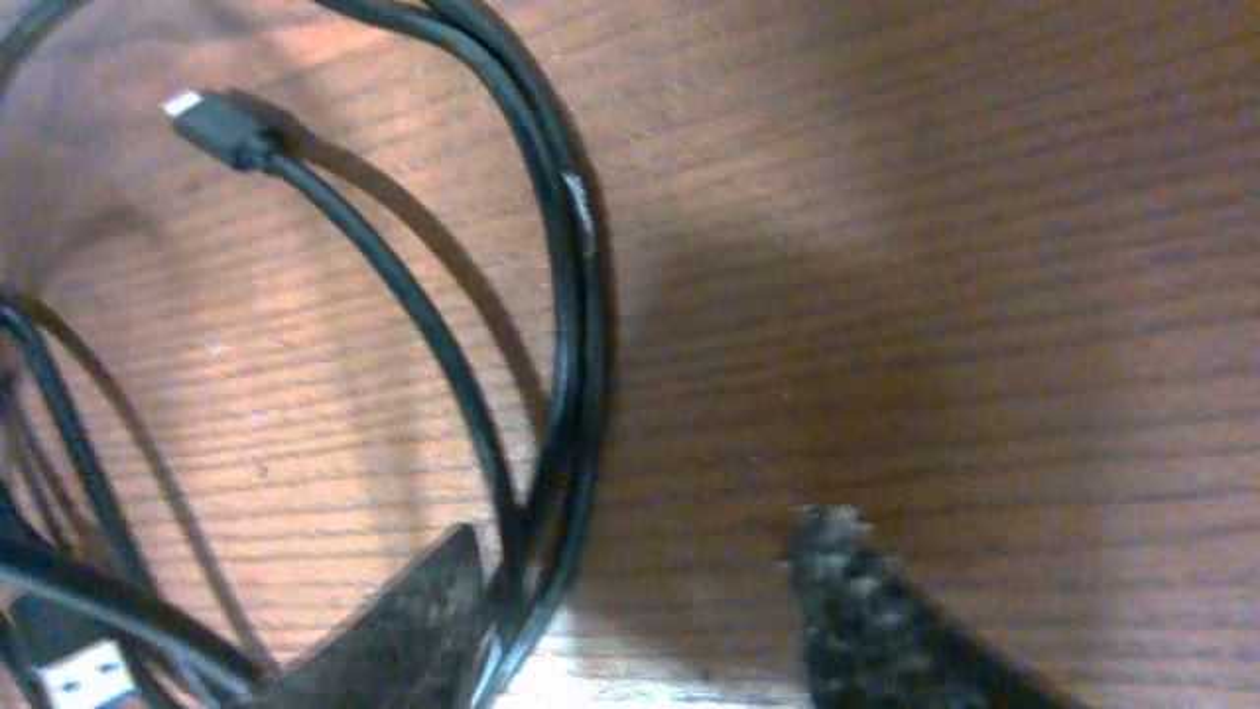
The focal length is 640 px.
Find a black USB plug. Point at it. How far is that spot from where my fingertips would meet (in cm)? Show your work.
Where the fingertips would meet: at (623, 586), depth ≈ 9.5 cm
Black USB plug: at (217, 125), depth ≈ 12.5 cm
Forward = object depth - fingertip depth = 12.5 - 9.5 = 3.0 cm
Right of the fingertips ≈ -8.0 cm
Down from the fingertips ≈ -8.0 cm
Distance = sqrt(forward^2 + right^2 + down^2) = sqrt(3.0^2 + (-8.0)^2 + (-8.0)^2) = 11.7 cm
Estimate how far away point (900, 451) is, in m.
0.093
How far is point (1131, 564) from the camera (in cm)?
8.4
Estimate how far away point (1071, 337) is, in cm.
8.6
